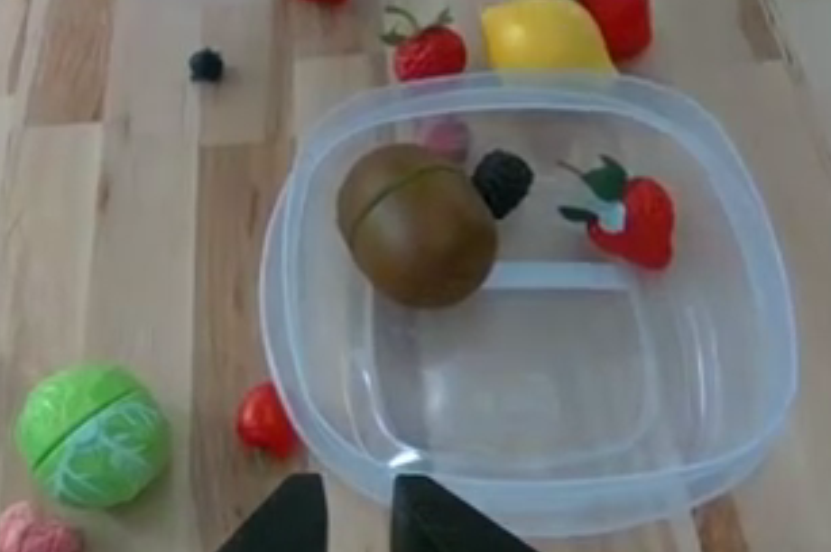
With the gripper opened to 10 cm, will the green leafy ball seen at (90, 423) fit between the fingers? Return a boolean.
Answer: True
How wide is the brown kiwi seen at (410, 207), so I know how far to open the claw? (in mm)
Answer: Approximately 49 mm.
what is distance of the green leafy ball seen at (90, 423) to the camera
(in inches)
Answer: 11.5 in.
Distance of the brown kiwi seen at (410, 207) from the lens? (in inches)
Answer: It's 12.6 in away.
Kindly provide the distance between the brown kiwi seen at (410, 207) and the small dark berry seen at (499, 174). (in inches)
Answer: Around 1.9 in, point to point.
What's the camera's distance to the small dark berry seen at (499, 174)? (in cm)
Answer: Maybe 34.3 cm.
